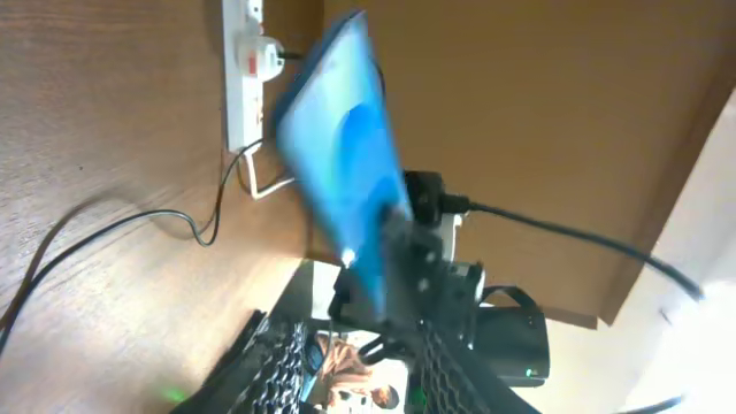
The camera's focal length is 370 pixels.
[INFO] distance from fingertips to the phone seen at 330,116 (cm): 8
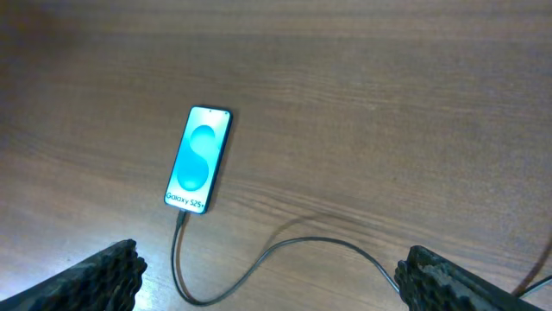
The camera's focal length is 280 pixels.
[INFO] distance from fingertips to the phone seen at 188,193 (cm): 35
